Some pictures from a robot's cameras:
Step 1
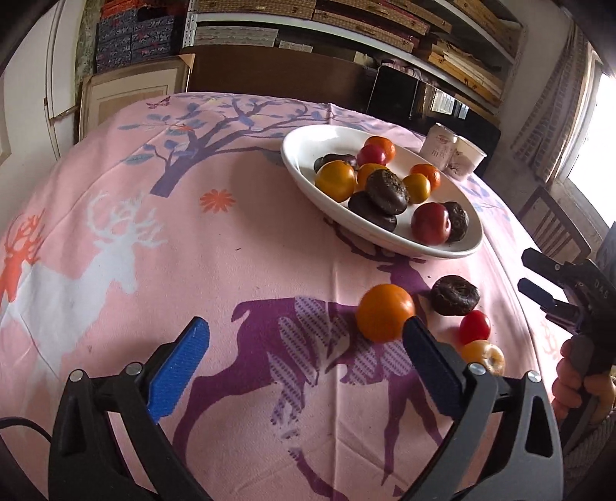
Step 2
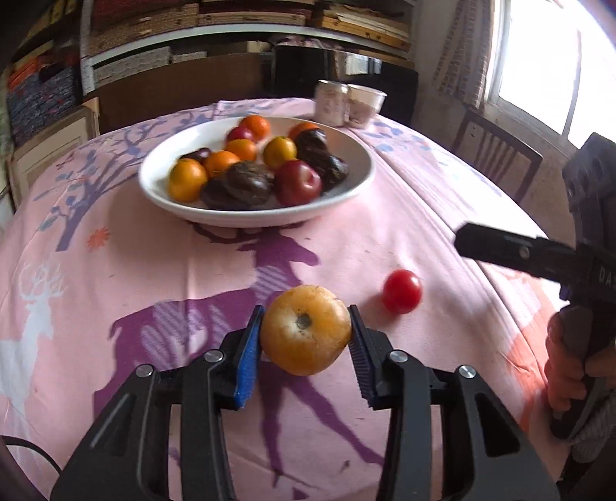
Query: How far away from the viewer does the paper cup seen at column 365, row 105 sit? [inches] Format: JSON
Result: {"estimate_in": 14.8}
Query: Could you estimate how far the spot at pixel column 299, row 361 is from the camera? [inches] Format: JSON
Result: {"estimate_in": 3.7}
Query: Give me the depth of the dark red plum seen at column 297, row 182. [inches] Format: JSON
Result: {"estimate_in": 7.1}
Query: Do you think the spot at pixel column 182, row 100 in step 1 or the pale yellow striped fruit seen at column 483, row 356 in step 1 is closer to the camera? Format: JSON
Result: {"estimate": "pale yellow striped fruit seen at column 483, row 356 in step 1"}
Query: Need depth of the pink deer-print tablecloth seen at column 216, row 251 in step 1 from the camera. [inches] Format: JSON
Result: {"estimate_in": 6.4}
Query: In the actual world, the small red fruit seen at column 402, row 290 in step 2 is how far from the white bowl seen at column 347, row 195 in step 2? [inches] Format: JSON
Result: {"estimate_in": 3.3}
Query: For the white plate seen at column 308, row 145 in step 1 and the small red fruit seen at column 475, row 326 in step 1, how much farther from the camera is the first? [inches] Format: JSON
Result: {"estimate_in": 5.2}
